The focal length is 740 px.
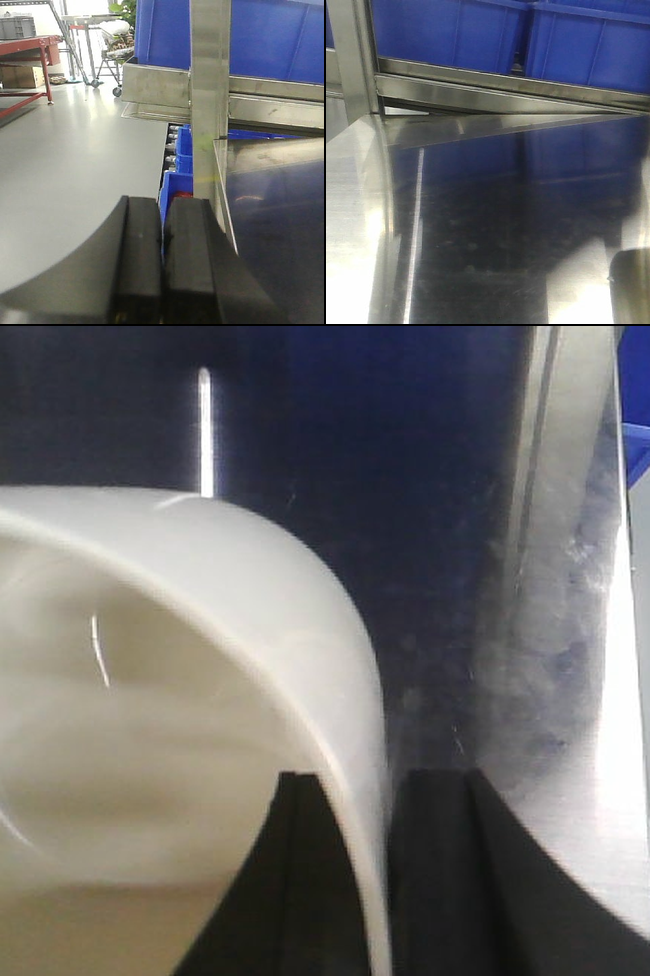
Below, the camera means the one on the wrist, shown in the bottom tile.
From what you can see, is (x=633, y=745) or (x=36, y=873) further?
(x=633, y=745)

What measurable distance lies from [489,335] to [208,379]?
144 mm

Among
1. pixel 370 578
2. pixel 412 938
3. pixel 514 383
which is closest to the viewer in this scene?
pixel 412 938

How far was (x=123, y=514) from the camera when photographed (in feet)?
0.334

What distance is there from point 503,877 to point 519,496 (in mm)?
270

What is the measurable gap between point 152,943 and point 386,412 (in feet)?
0.878

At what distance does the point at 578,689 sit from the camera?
0.944 feet

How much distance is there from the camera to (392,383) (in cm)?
36.0

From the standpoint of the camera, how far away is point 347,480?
0.336 meters

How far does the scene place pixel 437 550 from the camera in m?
0.318

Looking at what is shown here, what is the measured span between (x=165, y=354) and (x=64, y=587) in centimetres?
26.2

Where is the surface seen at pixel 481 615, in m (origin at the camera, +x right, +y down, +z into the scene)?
(0.065, -0.015, 0.304)

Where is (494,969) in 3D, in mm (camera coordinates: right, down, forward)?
(17, 31, 74)

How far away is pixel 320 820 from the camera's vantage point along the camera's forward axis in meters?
0.094

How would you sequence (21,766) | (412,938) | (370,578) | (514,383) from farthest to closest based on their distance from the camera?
1. (514,383)
2. (370,578)
3. (21,766)
4. (412,938)

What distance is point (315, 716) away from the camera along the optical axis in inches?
3.41

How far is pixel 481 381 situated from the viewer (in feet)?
1.164

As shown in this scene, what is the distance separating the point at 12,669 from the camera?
162 mm

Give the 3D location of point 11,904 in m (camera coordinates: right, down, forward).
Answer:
(-0.065, 0.053, 0.164)

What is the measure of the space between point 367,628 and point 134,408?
168mm

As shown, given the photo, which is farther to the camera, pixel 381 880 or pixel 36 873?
pixel 36 873

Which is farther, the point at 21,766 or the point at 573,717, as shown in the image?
the point at 573,717

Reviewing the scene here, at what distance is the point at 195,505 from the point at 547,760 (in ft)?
0.654
